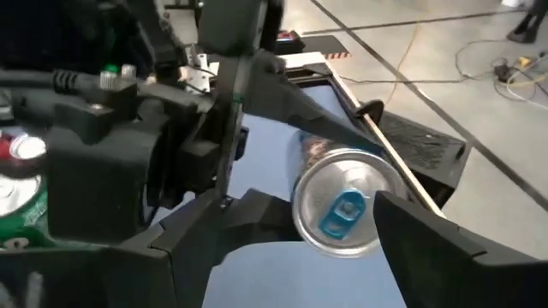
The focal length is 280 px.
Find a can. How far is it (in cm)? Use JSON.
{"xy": [339, 174], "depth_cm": 14.5}
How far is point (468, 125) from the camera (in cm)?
183.4
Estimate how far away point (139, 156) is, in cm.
10.7
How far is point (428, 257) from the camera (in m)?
0.07
